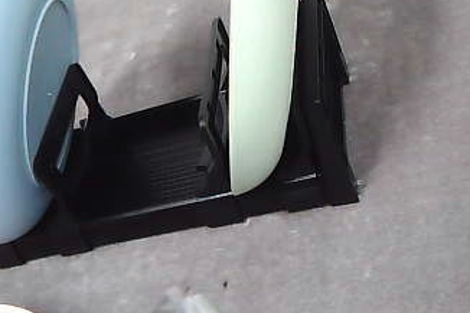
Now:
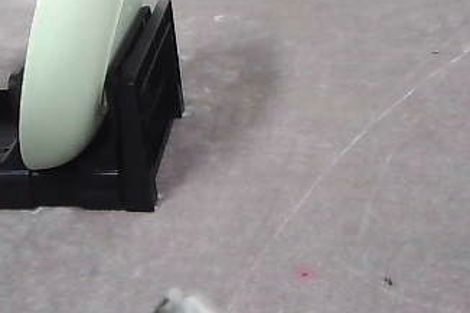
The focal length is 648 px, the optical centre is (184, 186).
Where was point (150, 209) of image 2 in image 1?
[355, 200]
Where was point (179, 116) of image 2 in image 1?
[346, 82]
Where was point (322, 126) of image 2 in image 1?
out of view
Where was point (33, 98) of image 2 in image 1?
[240, 153]
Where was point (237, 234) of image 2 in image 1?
[454, 211]
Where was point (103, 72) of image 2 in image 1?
[289, 101]
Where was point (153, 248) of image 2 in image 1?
[373, 243]
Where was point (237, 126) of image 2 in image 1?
[412, 79]
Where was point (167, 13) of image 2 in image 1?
out of view
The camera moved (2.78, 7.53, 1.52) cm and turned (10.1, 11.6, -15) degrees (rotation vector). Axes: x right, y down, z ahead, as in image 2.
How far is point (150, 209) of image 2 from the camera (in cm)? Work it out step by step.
In image 1: (355, 200)
Lens distortion: small
Corrected for the turn = (355, 200) rotated by (-10.1, -11.6, 15) degrees = (199, 340)
Shift in y = 340 - 209 = 131 px
Pixels from centre = 340 - 186 = 154 px
Depth = (focal length * move down - pixels from centre * move ahead) / shift = (648 * 7.53 - 154 * 1.52) / 131 = (4879.44 - 234.08) / 131 = 4645.36 / 131 = 35.5 cm
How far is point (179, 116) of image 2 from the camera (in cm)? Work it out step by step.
In image 1: (346, 82)
Lens distortion: small
Corrected for the turn = (346, 82) rotated by (-10.1, -11.6, 15) degrees = (218, 224)
Shift in y = 224 - 116 = 108 px
Pixels from centre = 224 - 186 = 38 px
Depth = (focal length * move down - pixels from centre * move ahead) / shift = (648 * 7.53 - 38 * 1.52) / 108 = (4879.44 - 57.76) / 108 = 4821.68 / 108 = 44.6 cm
